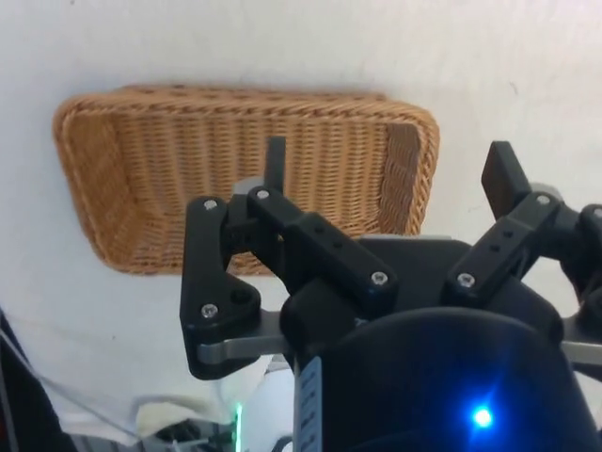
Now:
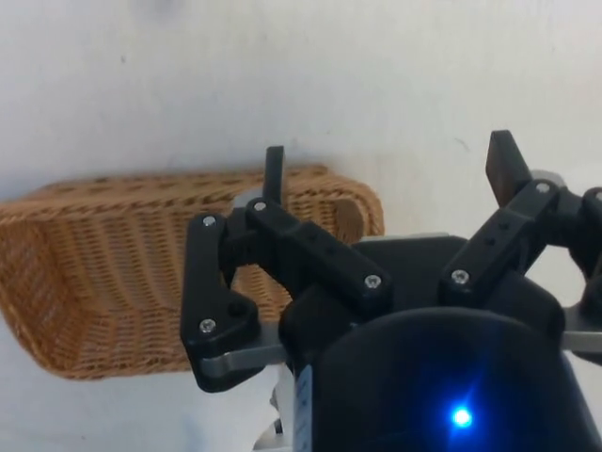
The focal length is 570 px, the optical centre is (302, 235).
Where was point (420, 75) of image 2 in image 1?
[489, 17]
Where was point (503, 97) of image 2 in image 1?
[559, 47]
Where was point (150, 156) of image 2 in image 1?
[225, 68]
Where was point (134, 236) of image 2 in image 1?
[200, 144]
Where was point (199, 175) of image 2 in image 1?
[269, 92]
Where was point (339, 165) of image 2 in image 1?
[398, 96]
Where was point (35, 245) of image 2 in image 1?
[108, 141]
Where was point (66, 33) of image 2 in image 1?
out of view
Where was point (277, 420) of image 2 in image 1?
hidden
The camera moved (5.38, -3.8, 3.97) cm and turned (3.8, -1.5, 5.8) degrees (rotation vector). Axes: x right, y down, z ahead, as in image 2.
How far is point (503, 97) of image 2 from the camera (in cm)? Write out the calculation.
In image 1: (559, 47)
Lens distortion: small
Corrected for the turn = (559, 47) rotated by (-3.8, 1.5, -5.8) degrees = (553, 61)
Shift in x = 553 - 503 = 50 px
Pixels from centre = 553 - 302 = 251 px
Depth = (focal length * move right - pixels from centre * move ahead) / shift = (570 * 5.38 - 251 * 3.97) / 50 = (3066.6 - 996.47) / 50 = 2070.13 / 50 = 41.4 cm
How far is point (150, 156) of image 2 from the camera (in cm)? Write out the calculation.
In image 1: (225, 68)
Lens distortion: small
Corrected for the turn = (225, 68) rotated by (-3.8, 1.5, -5.8) degrees = (227, 116)
Shift in x = 227 - 150 = 77 px
Pixels from centre = 227 - 302 = -75 px
Depth = (focal length * move right - pixels from centre * move ahead) / shift = (570 * 5.38 - (-75) * 3.97) / 77 = (3066.6 - (-297.75)) / 77 = 3364.35 / 77 = 43.7 cm
